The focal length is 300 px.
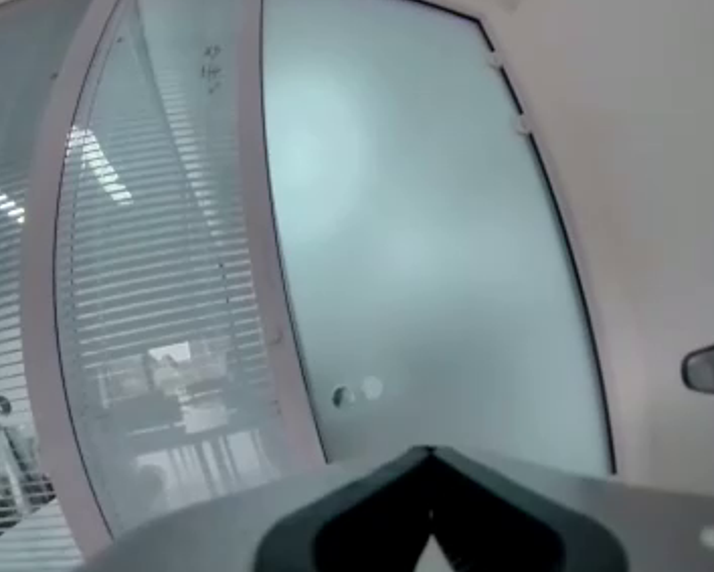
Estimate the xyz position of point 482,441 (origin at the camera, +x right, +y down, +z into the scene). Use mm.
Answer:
(269, 349, 586)

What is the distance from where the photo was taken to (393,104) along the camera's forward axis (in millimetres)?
716

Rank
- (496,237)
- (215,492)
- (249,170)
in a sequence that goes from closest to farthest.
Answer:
(215,492), (249,170), (496,237)

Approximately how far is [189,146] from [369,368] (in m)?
0.54

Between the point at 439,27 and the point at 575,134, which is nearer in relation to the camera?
the point at 575,134

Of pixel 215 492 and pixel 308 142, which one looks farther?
pixel 308 142

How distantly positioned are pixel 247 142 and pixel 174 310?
13.33 inches

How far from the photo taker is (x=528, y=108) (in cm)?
82.5

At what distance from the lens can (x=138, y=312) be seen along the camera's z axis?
0.46 m

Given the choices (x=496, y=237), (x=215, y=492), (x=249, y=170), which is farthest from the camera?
(x=496, y=237)

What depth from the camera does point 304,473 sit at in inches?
18.53

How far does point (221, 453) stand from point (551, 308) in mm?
832

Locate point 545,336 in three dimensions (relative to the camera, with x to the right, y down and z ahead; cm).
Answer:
(49.4, 13.4, 69.7)

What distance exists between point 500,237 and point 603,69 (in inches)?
19.76

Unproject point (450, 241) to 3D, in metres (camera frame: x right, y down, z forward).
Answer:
(0.212, -0.105, 0.672)

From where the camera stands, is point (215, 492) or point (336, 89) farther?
point (336, 89)

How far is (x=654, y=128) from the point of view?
40.5 cm

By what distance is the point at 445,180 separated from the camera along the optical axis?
709mm

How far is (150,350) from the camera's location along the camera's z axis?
45.1cm

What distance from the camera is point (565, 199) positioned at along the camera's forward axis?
76.7cm

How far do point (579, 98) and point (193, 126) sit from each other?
915 millimetres

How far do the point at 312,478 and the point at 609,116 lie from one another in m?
1.00

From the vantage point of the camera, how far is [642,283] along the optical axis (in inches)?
20.90
